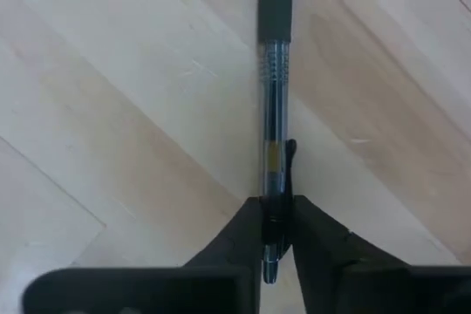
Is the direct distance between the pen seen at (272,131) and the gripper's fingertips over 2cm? Yes.
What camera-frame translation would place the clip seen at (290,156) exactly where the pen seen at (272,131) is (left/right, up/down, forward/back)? 0.7cm to the left, 0.9cm up, 0.5cm back.
